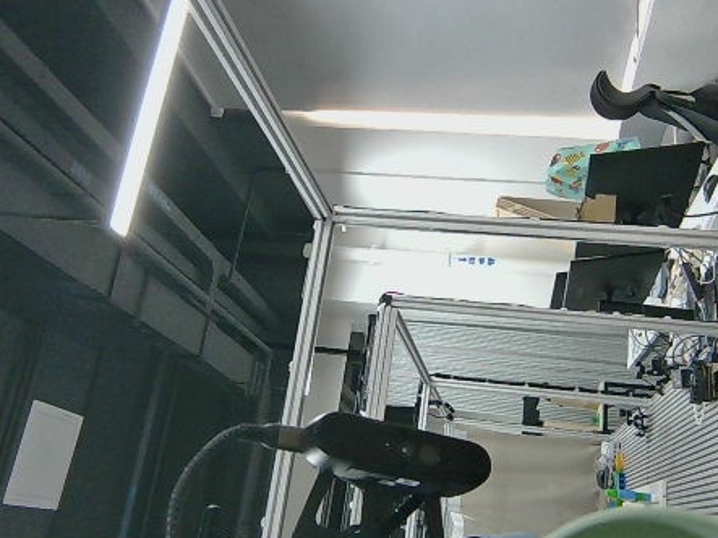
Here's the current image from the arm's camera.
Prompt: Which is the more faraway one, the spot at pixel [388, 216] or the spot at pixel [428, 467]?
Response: spot at pixel [388, 216]

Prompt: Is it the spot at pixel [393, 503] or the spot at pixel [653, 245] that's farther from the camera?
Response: spot at pixel [653, 245]

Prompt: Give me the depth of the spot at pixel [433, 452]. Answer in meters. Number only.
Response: 0.363

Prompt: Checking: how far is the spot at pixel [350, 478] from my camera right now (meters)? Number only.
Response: 0.375

